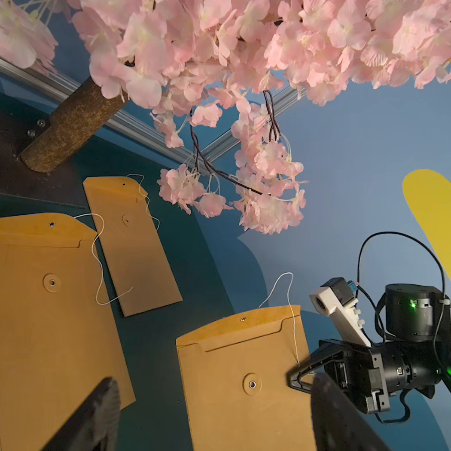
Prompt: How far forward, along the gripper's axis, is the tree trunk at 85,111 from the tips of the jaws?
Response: About 0.325m along the axis.

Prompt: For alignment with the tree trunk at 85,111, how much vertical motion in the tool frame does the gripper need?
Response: The tree trunk at 85,111 is 0.032m up.

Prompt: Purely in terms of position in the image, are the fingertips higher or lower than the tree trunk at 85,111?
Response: The fingertips are lower in the image.

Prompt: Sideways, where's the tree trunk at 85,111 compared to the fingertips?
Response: Should be 0.168m left.

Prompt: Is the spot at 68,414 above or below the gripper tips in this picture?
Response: The spot at 68,414 appears below the gripper tips in the picture.

